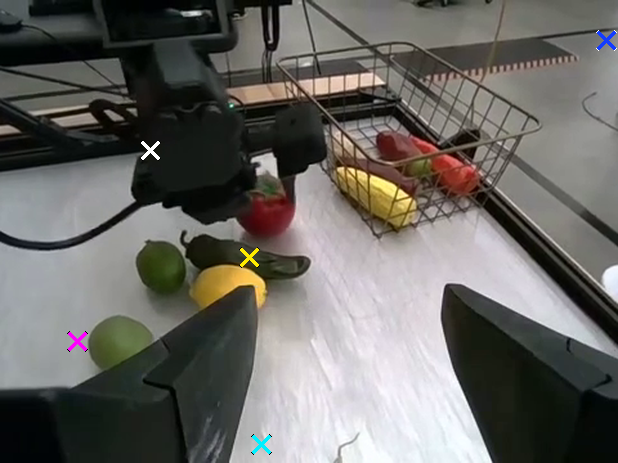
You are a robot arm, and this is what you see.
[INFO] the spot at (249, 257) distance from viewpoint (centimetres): 42
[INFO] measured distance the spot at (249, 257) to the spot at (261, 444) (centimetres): 17
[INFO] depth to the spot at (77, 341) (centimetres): 38
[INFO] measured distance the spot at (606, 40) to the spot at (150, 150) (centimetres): 443
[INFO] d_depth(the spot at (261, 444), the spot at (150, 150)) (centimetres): 8
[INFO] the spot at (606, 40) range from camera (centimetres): 348
